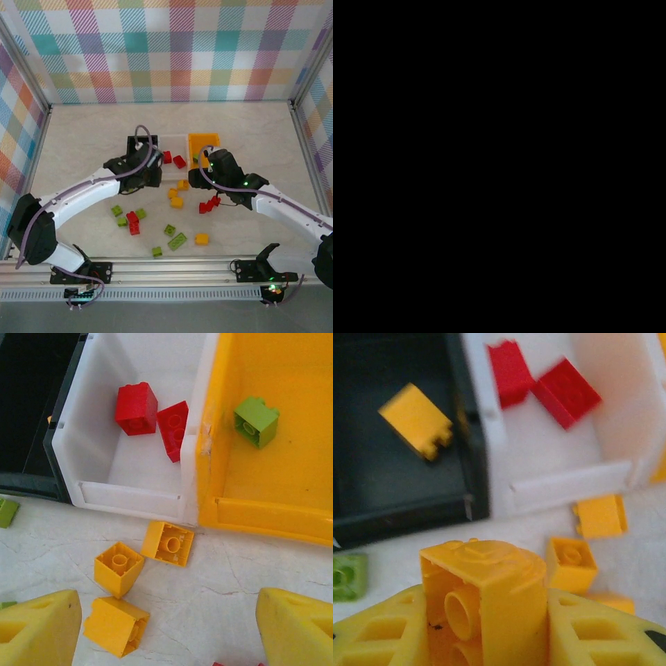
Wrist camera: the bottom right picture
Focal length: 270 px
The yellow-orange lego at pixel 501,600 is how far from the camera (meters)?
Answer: 0.064 meters
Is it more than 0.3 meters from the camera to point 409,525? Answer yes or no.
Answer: No
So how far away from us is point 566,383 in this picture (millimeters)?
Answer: 221 millimeters
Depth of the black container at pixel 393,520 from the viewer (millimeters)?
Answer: 174 millimeters
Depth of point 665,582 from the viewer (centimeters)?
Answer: 24.0 centimeters
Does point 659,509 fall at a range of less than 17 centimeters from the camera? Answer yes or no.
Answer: No
